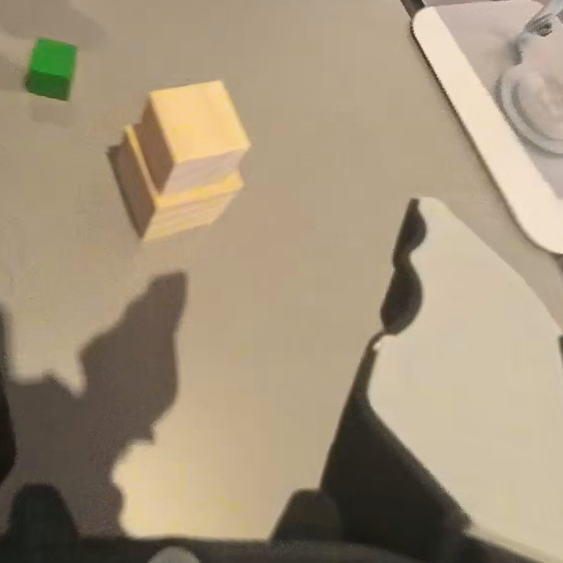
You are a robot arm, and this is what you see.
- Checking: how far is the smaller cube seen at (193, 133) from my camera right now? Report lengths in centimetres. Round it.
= 23
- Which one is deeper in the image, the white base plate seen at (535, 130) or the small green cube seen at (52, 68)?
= white base plate
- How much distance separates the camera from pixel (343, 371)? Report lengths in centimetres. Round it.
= 33
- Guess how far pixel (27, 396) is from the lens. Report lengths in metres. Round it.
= 0.25
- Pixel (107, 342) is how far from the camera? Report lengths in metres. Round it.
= 0.28
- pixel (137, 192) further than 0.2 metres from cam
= Yes.
